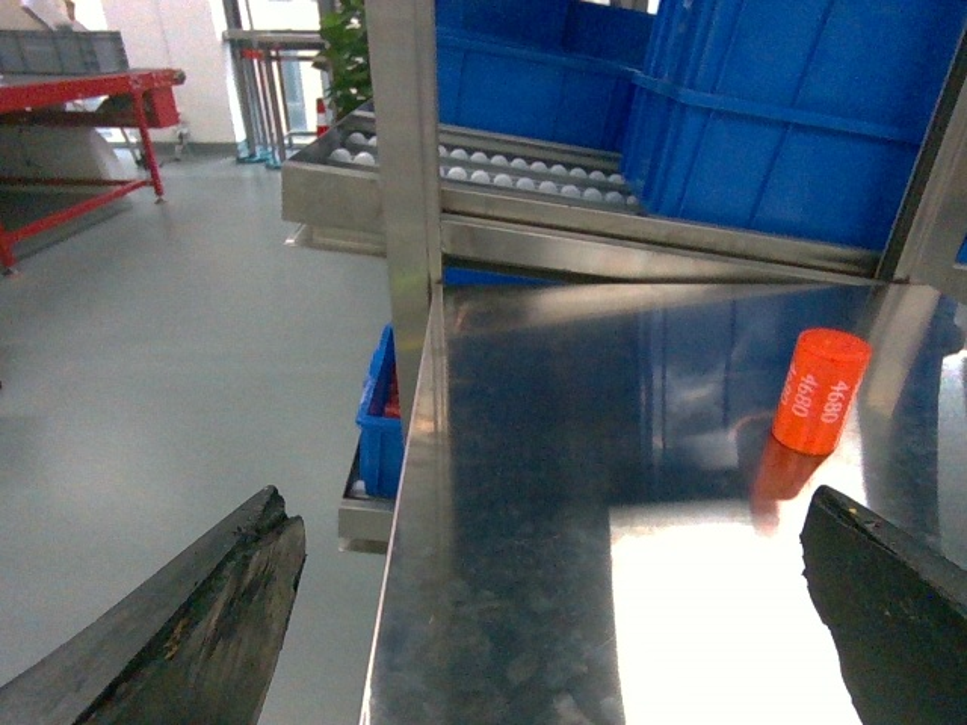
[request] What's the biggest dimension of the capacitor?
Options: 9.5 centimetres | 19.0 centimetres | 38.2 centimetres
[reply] 9.5 centimetres
